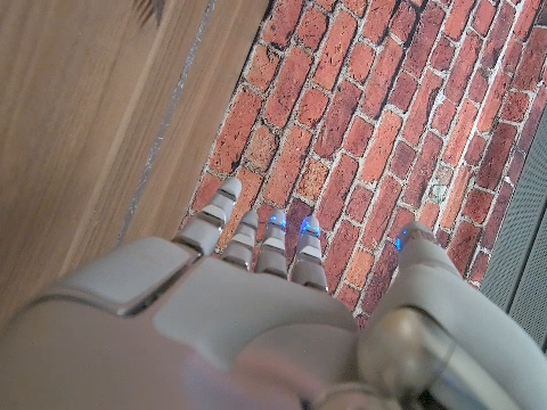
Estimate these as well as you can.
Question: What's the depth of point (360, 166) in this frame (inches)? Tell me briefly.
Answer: 24.4 inches, roughly.

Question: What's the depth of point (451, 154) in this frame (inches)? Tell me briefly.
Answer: 25.7 inches, roughly.

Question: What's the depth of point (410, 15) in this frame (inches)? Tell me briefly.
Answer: 24.7 inches, roughly.

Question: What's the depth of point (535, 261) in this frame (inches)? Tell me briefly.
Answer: 44.8 inches, roughly.

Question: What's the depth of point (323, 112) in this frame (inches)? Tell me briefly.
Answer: 23.9 inches, roughly.

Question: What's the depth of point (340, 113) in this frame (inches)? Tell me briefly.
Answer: 24.1 inches, roughly.

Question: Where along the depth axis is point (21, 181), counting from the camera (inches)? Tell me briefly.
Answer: The depth is 6.8 inches.

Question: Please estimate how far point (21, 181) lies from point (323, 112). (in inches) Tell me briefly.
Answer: Close to 21.7 inches.

